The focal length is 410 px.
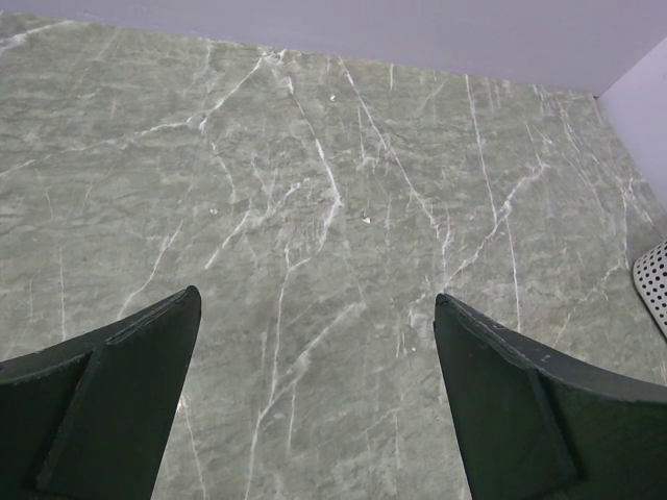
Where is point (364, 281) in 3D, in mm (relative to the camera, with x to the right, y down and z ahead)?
(35, 32, 450)

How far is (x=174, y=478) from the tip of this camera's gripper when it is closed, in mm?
258

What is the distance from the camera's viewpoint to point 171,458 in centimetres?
32.0

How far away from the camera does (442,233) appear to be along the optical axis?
520mm

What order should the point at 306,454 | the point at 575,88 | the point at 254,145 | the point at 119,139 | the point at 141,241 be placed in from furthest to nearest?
the point at 575,88
the point at 254,145
the point at 119,139
the point at 141,241
the point at 306,454

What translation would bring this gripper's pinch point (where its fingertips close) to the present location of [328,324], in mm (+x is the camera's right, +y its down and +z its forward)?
(3, 55, 265)

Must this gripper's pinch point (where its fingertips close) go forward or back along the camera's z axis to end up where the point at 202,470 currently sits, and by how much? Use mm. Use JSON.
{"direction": "forward", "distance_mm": 174}

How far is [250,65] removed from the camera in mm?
548

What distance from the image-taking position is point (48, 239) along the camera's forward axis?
0.365 meters

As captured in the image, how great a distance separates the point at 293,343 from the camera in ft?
1.294

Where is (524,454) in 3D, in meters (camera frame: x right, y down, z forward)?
(0.038, 0.040, 0.079)

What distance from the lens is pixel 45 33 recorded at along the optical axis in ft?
1.523

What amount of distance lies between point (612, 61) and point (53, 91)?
91.8cm

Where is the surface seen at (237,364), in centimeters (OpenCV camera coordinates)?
(-8.6, 10.1, 36.9)

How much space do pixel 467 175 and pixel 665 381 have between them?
1.230 ft

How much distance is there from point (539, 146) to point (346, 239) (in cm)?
42.6

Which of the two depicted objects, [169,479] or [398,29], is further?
[398,29]

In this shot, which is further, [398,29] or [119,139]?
[398,29]

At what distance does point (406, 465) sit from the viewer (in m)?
0.376

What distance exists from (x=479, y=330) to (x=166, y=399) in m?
0.092

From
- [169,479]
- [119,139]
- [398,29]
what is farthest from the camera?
[398,29]

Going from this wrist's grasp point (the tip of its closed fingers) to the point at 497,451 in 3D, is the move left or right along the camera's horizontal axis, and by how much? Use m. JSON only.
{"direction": "right", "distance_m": 0.044}

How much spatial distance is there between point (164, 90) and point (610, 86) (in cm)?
85.9

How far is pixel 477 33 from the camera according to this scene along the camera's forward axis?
2.112 feet

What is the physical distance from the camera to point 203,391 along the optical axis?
35.0 cm

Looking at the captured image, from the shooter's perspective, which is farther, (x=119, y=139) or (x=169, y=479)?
(x=119, y=139)

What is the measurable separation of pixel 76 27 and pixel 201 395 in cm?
45.7
